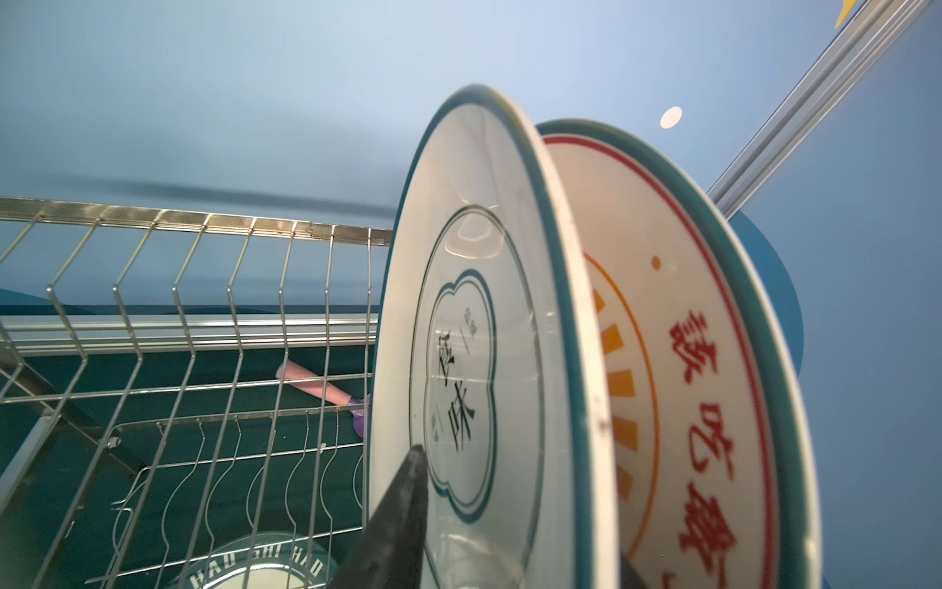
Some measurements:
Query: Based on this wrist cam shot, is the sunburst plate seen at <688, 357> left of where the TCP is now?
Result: no
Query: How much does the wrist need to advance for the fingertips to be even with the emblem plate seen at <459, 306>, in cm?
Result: 5.8cm
